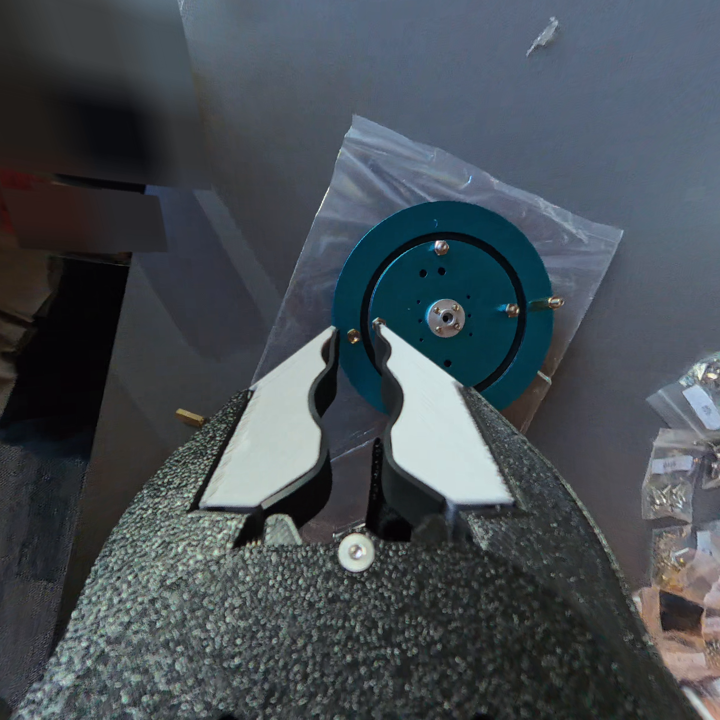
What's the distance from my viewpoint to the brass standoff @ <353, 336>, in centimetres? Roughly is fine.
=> Roughly 15 centimetres from the viewpoint.
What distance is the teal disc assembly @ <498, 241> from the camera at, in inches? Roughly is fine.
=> Its depth is about 6 inches.
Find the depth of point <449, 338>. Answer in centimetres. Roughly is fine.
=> Roughly 16 centimetres from the viewpoint.
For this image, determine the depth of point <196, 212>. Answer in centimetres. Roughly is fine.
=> It's about 17 centimetres away.
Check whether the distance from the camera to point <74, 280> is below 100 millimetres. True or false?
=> False.
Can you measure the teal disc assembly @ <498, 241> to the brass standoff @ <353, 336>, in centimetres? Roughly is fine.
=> Around 9 centimetres, point to point.
